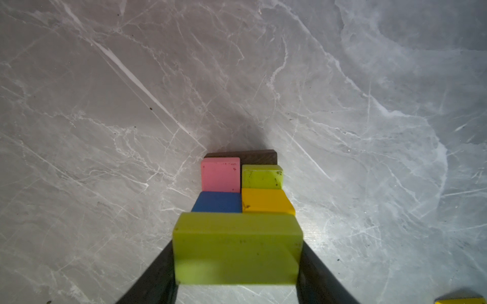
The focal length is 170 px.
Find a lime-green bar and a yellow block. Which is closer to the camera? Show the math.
Lime-green bar: at (230, 248), depth ≈ 7.9 cm
Yellow block: at (267, 201), depth ≈ 10.6 cm
Compare the depths: 7.9 < 10.6
Answer: lime-green bar
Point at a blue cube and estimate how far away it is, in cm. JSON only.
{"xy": [212, 202], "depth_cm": 11.2}
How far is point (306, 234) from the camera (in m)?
0.181
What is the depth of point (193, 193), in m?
0.175
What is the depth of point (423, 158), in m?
0.167
